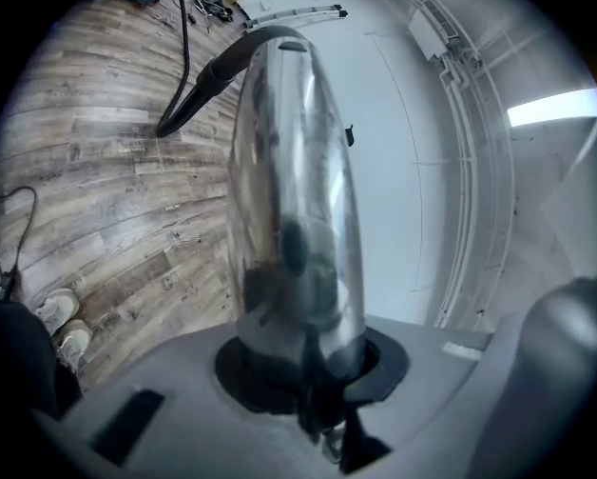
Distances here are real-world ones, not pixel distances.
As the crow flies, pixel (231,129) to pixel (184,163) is 0.69 m.
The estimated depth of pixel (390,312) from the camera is 2.82 m.
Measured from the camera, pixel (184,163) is 0.69 m away.
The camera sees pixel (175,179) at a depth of 0.64 m.
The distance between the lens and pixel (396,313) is 2.80 m.
